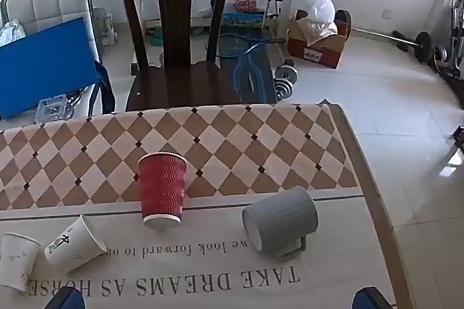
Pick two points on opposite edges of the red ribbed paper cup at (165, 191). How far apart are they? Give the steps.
Real size ≈ 7.4 cm
Edges: (140, 191), (184, 191)
Size in the image = 184 − 140 = 44 px
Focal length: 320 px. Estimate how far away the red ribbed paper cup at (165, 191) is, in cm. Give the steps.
Distance = focal length × real size / size in the image = 320 × 7.4 / 44 = 53.8 cm
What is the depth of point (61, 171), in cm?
60.9
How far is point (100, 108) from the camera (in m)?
1.286
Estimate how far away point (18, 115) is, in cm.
109.0
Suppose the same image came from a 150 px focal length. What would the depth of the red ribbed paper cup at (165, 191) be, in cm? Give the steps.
Distance = focal length × real size / size in the image = 150 × 7.4 / 44 = 25.2 cm
